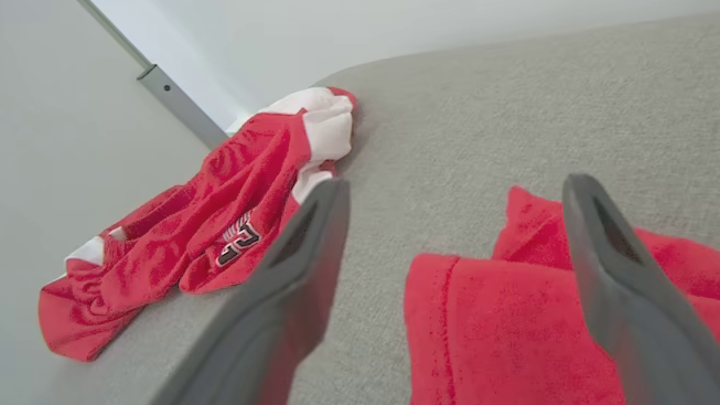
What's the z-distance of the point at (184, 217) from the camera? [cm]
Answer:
It's roughly 44 cm from the lens.
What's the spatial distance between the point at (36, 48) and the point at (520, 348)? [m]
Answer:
1.08 m
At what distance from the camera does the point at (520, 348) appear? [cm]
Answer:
The camera is 15 cm from the point at (520, 348).
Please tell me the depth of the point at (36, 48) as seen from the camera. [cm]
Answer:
Roughly 101 cm from the viewpoint.
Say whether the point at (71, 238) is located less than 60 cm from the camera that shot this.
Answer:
No
